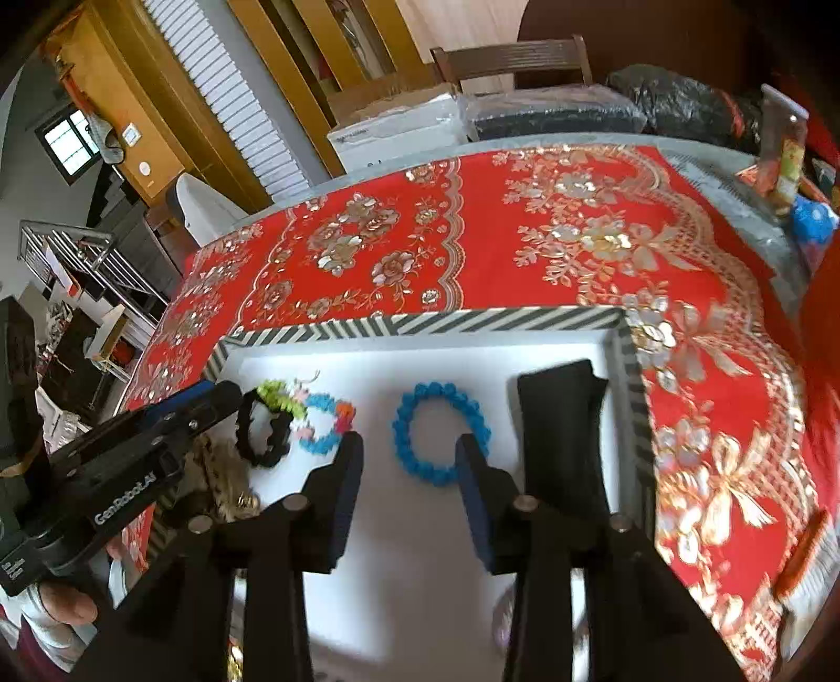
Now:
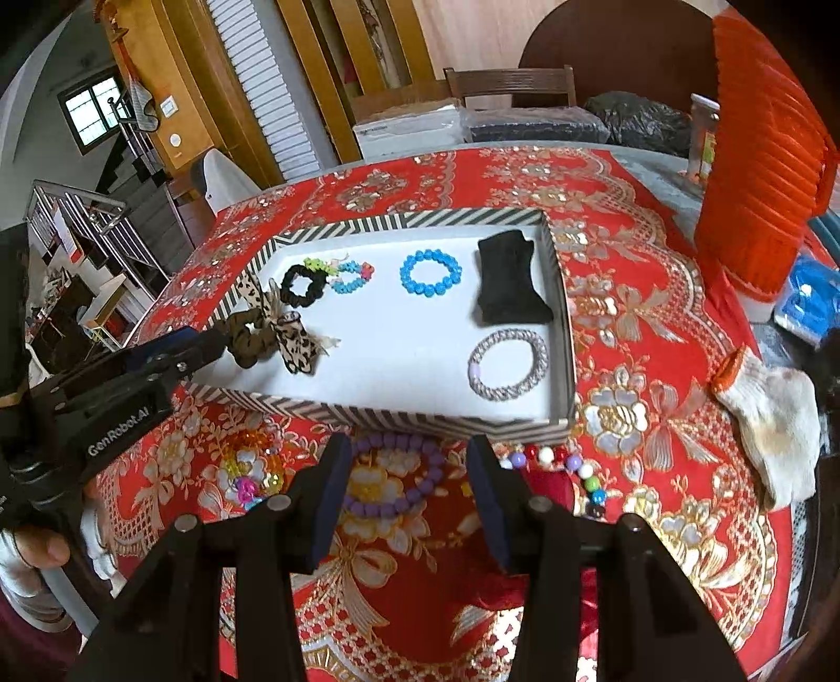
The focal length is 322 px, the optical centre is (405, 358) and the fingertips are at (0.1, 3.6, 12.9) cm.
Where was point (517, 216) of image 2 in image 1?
[577, 320]
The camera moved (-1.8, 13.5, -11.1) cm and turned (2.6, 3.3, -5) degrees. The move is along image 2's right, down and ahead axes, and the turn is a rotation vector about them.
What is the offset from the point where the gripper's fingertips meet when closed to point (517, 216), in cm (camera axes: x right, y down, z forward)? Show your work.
In image 1: (577, 320)
Lens distortion: too large to triangulate
Depth ≈ 28.7 cm
Right of the camera ≈ 11.3 cm
Down from the camera ≈ -14.3 cm
Offset = (right, down, depth) − fingertips = (11.3, -14.3, 28.7) − (0.1, 3.6, 12.9) = (11.2, -17.9, 15.8) cm
Between the fingers? no
